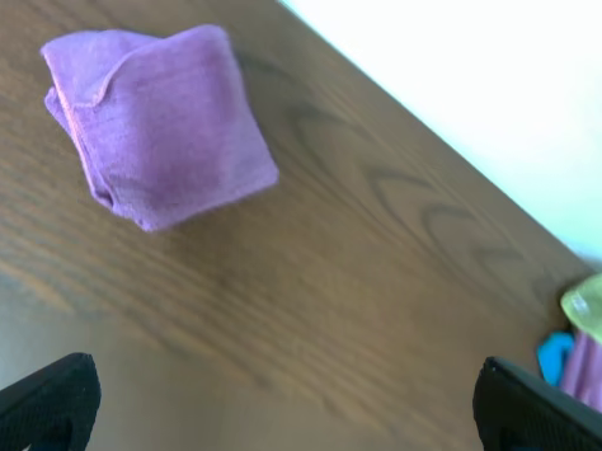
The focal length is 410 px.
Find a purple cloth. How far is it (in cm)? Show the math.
Pixel: (147, 103)
Edge pixels: (121, 30), (190, 214)
Size in the image = √((190 − 121)² + (214 − 30)²) = 197 px
Real size ≈ 14.5 cm
Distance = focal length × real size ÷ size in the image = 410 × 14.5 ÷ 197 = 30.2 cm
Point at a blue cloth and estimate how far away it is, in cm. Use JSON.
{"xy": [554, 350], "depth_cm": 59.0}
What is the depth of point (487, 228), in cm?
55.3
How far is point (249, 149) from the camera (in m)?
0.347
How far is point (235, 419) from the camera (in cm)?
35.8
